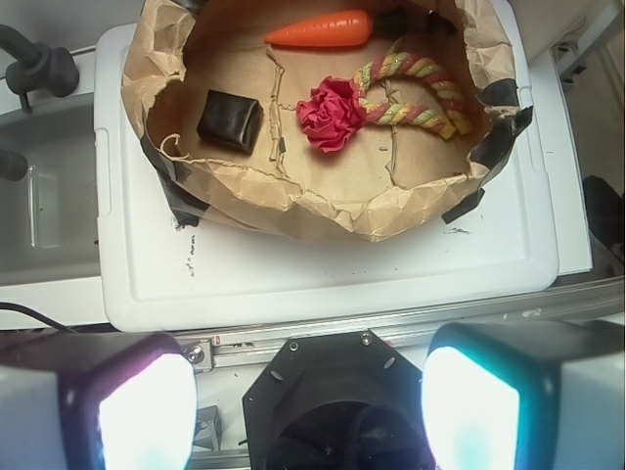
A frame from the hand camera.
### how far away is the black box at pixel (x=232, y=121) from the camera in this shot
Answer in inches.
About 10.5 inches.

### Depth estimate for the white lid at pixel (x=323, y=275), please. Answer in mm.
About 281 millimeters.

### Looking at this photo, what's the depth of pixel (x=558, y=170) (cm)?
About 29.0 centimeters.

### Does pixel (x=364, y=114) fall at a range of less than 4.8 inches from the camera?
No.

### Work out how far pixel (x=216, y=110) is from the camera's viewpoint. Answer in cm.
About 26.9 centimeters.

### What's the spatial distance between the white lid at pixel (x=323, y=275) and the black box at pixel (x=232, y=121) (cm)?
About 15.1 centimeters.

